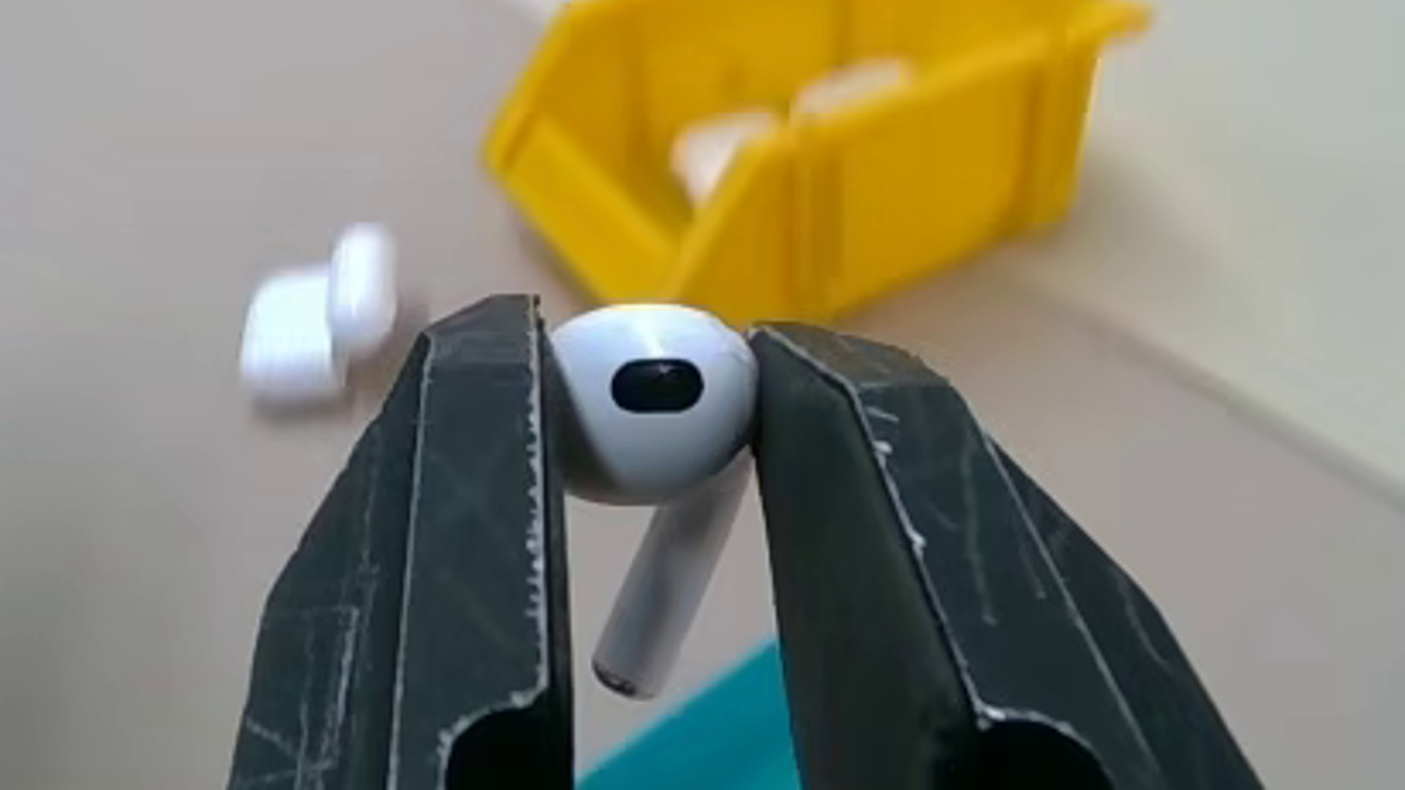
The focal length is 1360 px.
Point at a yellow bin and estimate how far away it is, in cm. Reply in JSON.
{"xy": [856, 200], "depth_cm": 36.8}
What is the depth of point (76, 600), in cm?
34.8
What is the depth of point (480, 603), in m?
0.063
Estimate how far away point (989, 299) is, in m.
0.397
